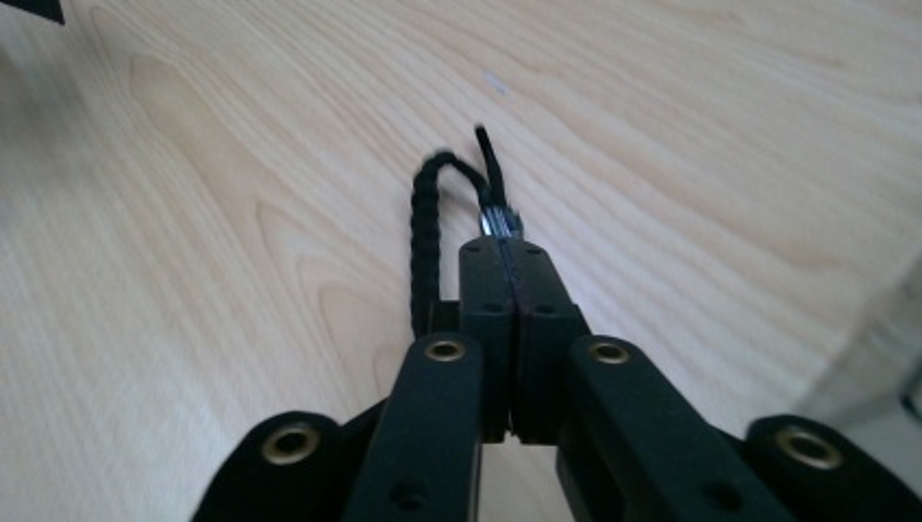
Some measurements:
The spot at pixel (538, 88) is 0.000 m above the table.
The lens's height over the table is 0.133 m.
